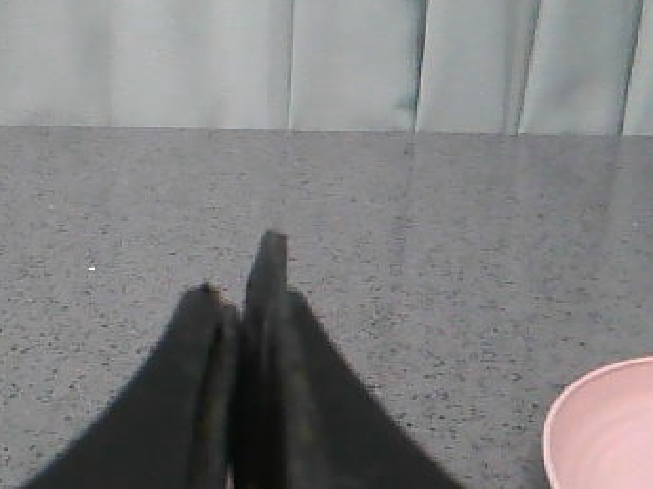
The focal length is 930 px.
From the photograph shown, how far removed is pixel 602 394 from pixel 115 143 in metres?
0.482

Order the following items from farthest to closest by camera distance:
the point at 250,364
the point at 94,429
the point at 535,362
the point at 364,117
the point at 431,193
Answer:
1. the point at 364,117
2. the point at 431,193
3. the point at 535,362
4. the point at 250,364
5. the point at 94,429

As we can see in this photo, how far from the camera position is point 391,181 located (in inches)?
28.96

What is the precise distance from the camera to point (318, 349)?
10.3 cm

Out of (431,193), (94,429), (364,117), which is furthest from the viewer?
(364,117)

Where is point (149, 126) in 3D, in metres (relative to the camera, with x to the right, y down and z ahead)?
(-0.161, -0.107, 0.835)

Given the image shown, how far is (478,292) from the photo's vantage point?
578 millimetres

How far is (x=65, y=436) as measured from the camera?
432mm

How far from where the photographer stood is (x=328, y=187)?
0.717 metres

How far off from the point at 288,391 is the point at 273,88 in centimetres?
75.4

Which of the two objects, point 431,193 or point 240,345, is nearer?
point 240,345

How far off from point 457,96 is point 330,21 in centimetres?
13.7

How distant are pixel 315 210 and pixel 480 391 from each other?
0.766 feet

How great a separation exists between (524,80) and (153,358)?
79.3 cm

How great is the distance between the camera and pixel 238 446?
11.3 centimetres

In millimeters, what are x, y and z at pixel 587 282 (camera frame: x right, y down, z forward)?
(160, 22, 598)

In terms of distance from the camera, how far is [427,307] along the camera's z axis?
558 millimetres

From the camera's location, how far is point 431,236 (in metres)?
0.648

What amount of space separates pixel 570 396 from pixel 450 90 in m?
0.456

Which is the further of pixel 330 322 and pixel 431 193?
pixel 431 193

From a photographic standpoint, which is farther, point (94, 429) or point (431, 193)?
point (431, 193)

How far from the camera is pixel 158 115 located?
2.732 feet

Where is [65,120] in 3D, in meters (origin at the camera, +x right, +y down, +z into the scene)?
(-0.236, -0.111, 0.824)
